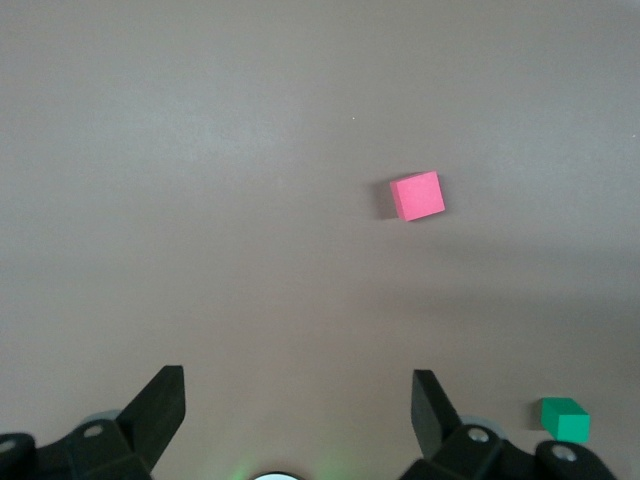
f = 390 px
Width across the pink cube at (416, 192), please. Answer: 0.065 m
What is the direct line distance between the green cube at (565, 419) and the pink cube at (416, 192)? Answer: 0.446 m
